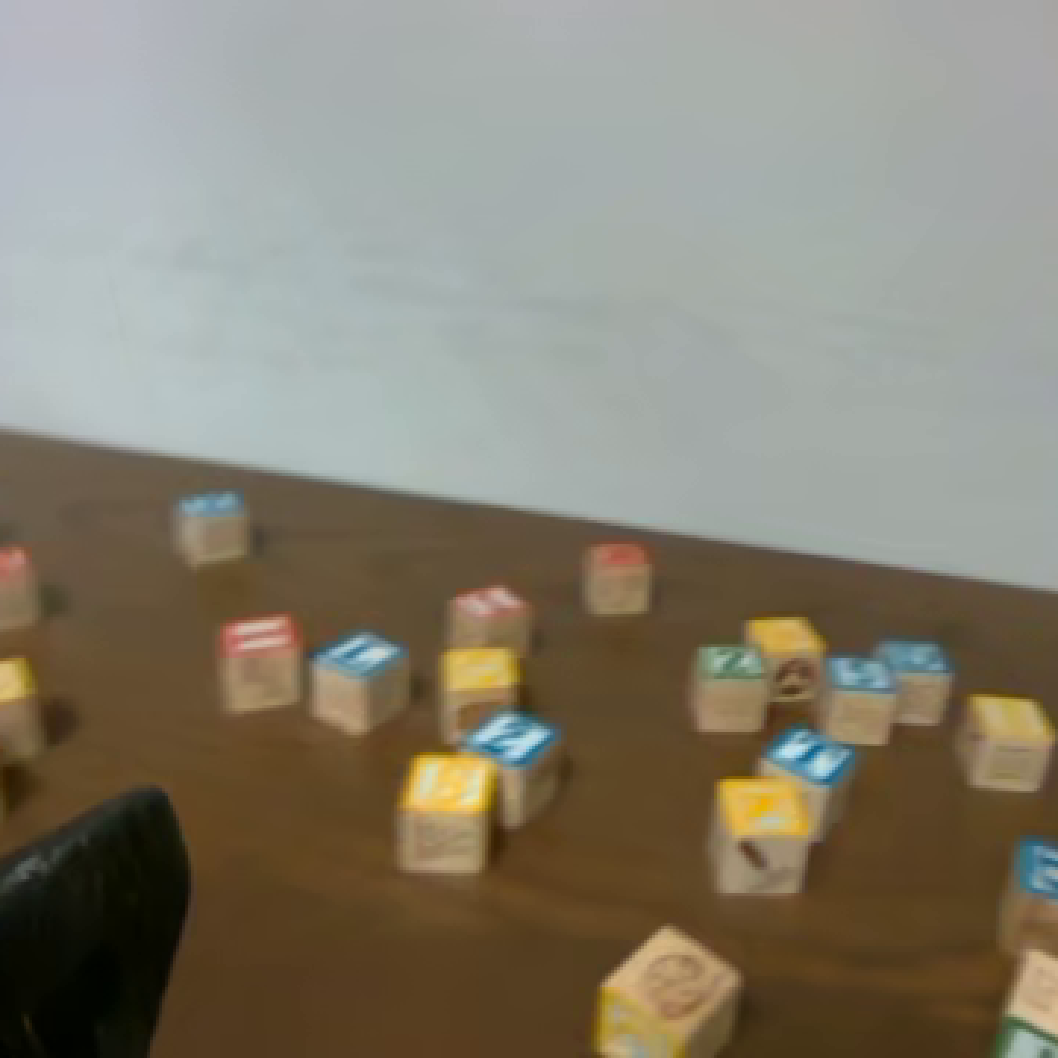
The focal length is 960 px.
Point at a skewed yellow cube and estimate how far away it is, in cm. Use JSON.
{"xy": [448, 789], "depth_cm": 34.6}
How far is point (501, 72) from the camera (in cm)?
55.5
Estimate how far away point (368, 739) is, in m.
0.414
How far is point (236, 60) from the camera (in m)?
0.573
